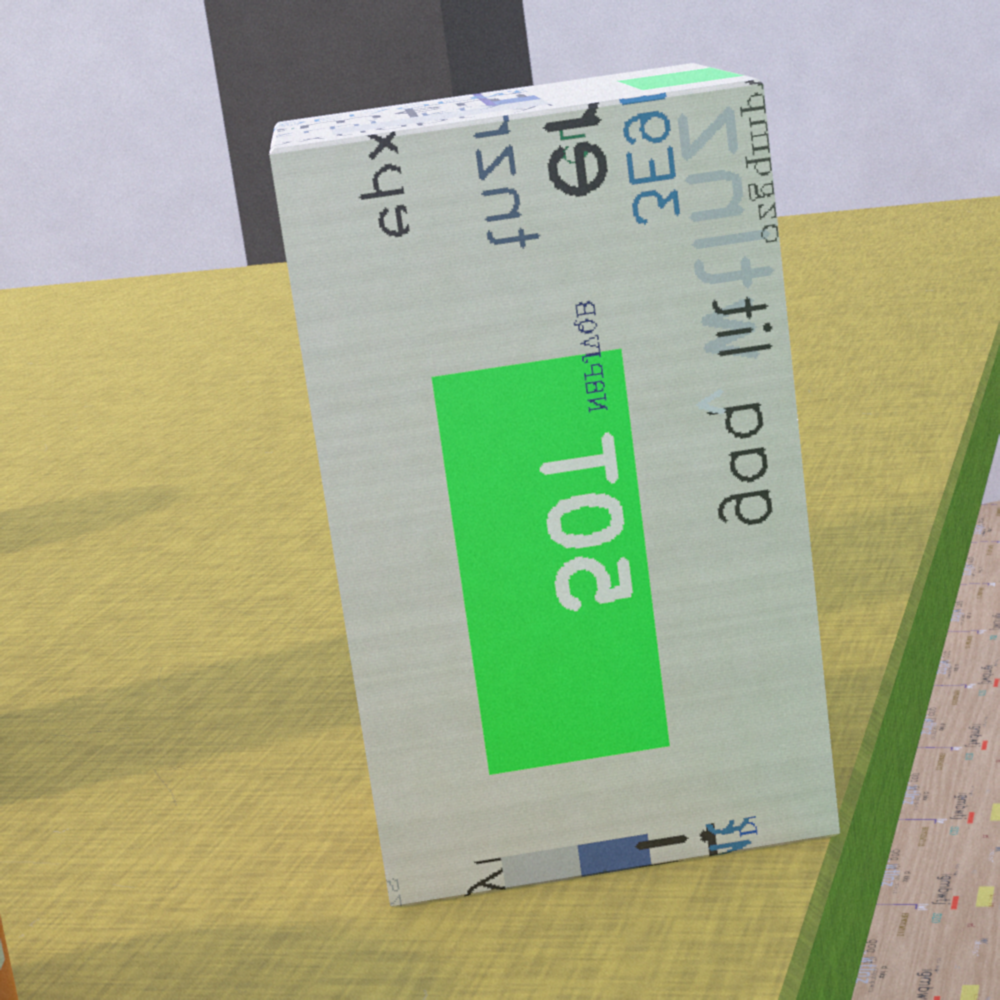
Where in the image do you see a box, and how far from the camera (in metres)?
(562, 475), 0.355 metres

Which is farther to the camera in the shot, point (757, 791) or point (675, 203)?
point (757, 791)

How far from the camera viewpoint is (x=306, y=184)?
13.38 inches

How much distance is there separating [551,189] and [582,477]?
0.048m

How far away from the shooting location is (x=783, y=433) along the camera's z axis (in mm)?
357

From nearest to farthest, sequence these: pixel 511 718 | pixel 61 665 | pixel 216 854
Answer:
pixel 511 718
pixel 216 854
pixel 61 665

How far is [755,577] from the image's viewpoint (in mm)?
362

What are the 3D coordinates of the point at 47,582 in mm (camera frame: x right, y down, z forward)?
(-130, 24, 613)

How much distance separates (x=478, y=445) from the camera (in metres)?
0.353

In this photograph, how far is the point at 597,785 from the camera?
14.53 inches

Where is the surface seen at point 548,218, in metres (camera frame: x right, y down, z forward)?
(0.008, -0.045, 0.345)

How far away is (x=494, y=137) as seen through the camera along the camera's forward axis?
341mm

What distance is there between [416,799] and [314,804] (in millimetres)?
61

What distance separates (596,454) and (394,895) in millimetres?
85

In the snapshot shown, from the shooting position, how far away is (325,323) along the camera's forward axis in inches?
13.60

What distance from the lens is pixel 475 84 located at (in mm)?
1753

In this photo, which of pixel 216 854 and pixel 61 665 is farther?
pixel 61 665

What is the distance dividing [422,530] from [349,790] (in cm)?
9.2
